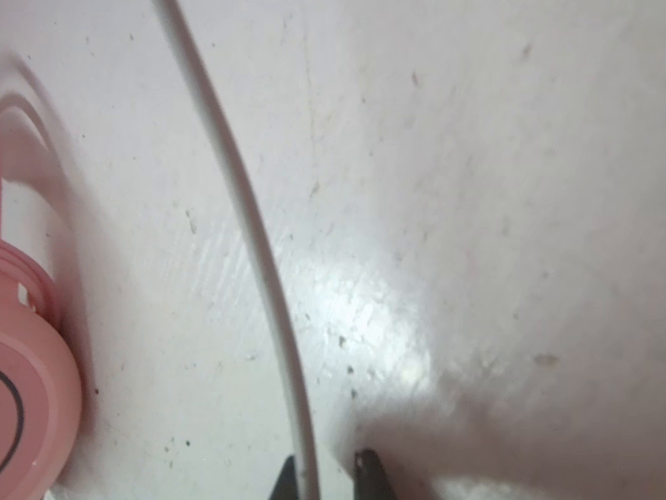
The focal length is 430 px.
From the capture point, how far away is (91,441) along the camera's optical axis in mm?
207

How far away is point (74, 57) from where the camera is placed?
17.4cm

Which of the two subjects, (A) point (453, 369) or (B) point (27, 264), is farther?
(B) point (27, 264)

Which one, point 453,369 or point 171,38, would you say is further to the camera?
point 171,38

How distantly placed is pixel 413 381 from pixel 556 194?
4.4 centimetres

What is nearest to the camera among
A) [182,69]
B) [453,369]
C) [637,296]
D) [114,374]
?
[637,296]

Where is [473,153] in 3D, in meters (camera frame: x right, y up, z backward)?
(0.024, 0.016, -0.075)

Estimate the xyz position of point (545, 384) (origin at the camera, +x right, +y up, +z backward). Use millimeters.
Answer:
(35, -21, -72)

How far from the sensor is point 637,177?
0.061 metres

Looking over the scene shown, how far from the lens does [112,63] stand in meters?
0.154

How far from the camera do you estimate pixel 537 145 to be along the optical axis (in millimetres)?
68

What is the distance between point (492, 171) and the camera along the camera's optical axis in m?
0.073

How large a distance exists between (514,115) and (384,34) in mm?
30

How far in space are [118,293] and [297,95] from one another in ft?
0.382

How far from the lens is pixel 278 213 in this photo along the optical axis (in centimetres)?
10.8

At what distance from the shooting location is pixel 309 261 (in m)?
0.103

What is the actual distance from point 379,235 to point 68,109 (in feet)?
0.539

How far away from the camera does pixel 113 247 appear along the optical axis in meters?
0.170

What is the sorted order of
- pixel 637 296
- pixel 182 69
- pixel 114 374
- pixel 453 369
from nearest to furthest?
pixel 637 296
pixel 453 369
pixel 182 69
pixel 114 374

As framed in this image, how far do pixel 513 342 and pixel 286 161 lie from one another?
6.2 cm

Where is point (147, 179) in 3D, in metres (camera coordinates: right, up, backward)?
(-0.064, 0.023, -0.147)

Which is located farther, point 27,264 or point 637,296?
point 27,264

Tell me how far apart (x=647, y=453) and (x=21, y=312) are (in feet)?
0.703
